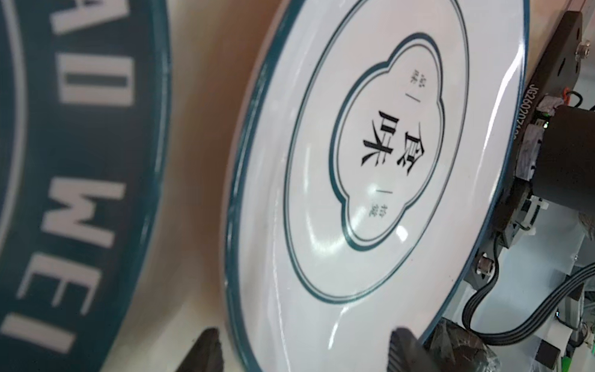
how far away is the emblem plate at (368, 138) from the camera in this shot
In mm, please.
The emblem plate at (368, 138) sits 139 mm from the camera.
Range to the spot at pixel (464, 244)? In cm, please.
Looking through the camera, the spot at pixel (464, 244) is about 21.0 cm away.
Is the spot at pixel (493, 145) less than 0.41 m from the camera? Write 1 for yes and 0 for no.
1
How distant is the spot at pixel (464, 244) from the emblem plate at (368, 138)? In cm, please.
The vector from the emblem plate at (368, 138) to the spot at pixel (464, 244) has a length of 10.2 cm.
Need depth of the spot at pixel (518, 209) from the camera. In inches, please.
The depth of the spot at pixel (518, 209) is 10.7 in.
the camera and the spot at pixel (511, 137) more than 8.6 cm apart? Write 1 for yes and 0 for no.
1
